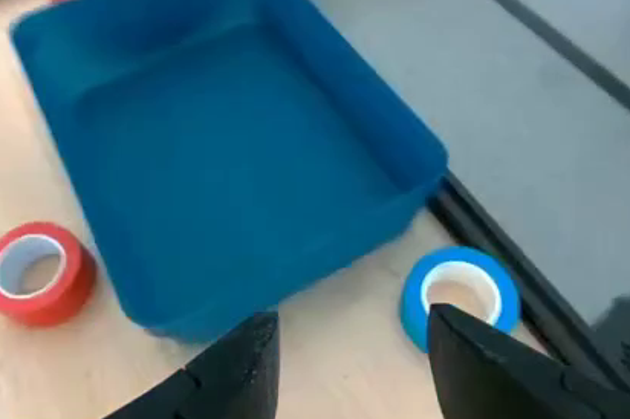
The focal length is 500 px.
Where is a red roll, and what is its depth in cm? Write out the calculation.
Position in the image: (43, 308)
Endpoints: (15, 320), (61, 228)
Span in pixels = √((61 - 15)² + (320 - 228)²) = 103 px
Physical span ≈ 5.9 cm
Depth = focal length × physical span / span in pixels = 500 × 5.9 / 103 = 28.6 cm
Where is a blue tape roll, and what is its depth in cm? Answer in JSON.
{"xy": [444, 266], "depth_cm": 28.2}
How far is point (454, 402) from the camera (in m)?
0.09
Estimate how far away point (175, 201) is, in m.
0.34
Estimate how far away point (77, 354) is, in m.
0.29
